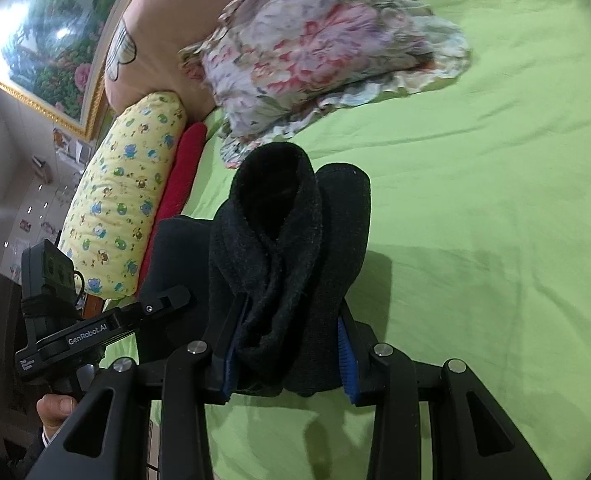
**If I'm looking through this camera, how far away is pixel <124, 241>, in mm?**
Looks like 446 millimetres.

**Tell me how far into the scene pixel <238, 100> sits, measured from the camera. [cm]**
I'd estimate 38.3 centimetres.

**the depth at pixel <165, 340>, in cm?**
20.2 centimetres, roughly.

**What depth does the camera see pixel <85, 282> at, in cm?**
The depth is 38.3 centimetres.

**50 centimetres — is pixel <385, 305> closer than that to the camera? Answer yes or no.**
Yes.

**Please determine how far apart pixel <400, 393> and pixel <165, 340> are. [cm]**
Around 21.5 centimetres, point to point.

